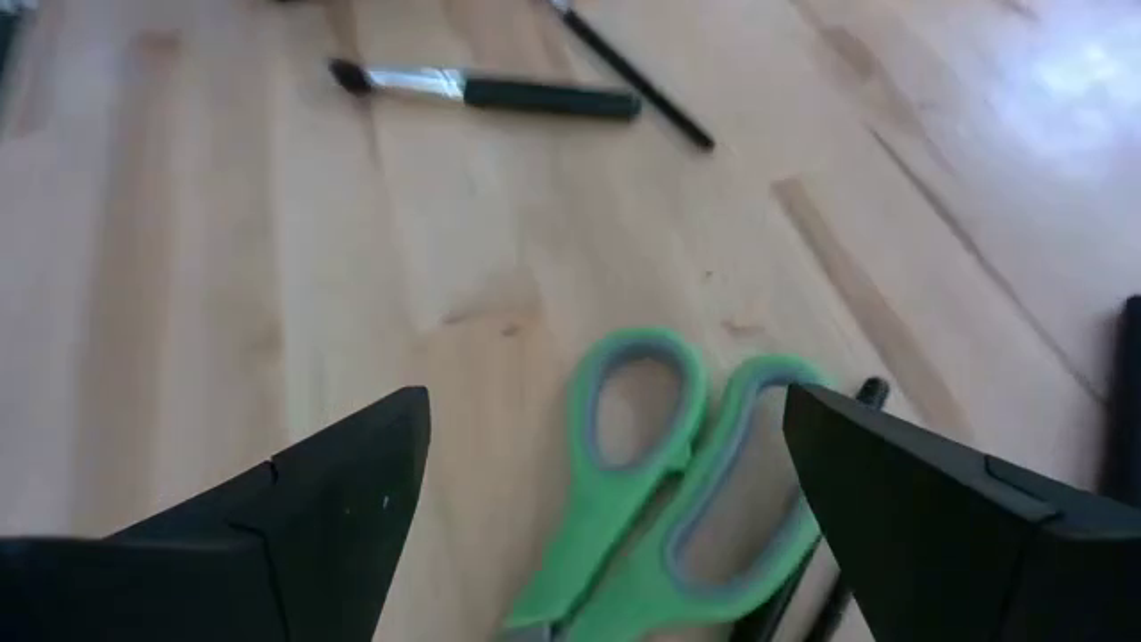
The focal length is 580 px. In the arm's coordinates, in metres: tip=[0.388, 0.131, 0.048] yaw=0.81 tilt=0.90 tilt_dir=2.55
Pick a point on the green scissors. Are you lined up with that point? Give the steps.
Green scissors: pixel (648, 598)
Going straight down, the gripper lands at: (647, 478)
Error right in the picture ≈ -0.001 m
Error up in the picture ≈ -0.028 m
Picture right, in the arm's axes = (cos(yaw), sin(yaw)) = (cos(0.81), sin(0.81)) = (0.689, 0.724)
Picture up, in the arm's axes = (-sin(yaw), cos(yaw)) = (-0.724, 0.689)
Move = error right · picture right + error up · picture up = -0.001 · (0.689, 0.724) + (-0.028) · (-0.724, 0.689) = (0.020, -0.020) m
New position = tip + move = (0.388, 0.131) + (0.020, -0.020) = (0.408, 0.111) m
Distance to move = √(0.020² + (-0.020)²) = 0.028 m
Lined up (within 0.02 m)? 0.028 ≥ 0.02, so no
